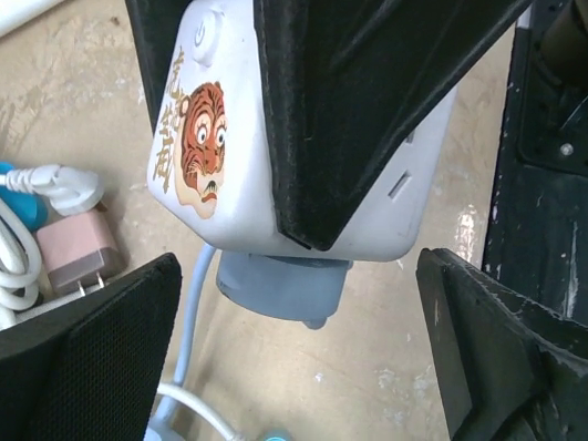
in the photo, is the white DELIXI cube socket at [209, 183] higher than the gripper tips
yes

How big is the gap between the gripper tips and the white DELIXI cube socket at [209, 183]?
6.2 centimeters

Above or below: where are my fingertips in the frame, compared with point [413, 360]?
above

